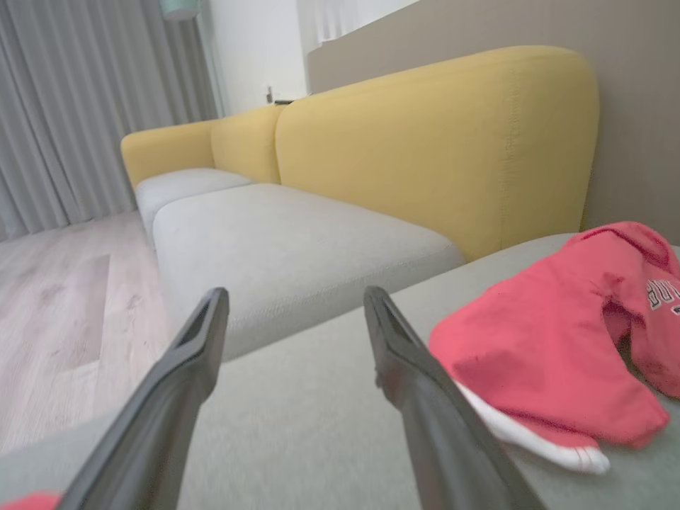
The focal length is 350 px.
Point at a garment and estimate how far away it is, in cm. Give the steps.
Pixel: (525, 346)
Edges: (529, 267), (645, 443)
Apparent size = √((645 − 529)² + (443 − 267)²) = 211 px
Physical size ≈ 16.2 cm
Distance from the camera = focal length × physical size / apparent size = 350 × 16.2 / 211 = 26.9 cm
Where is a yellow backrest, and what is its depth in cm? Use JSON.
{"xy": [450, 144], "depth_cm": 72.2}
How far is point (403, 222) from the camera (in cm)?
81.1
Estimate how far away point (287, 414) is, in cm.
28.5
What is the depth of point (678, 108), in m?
0.605
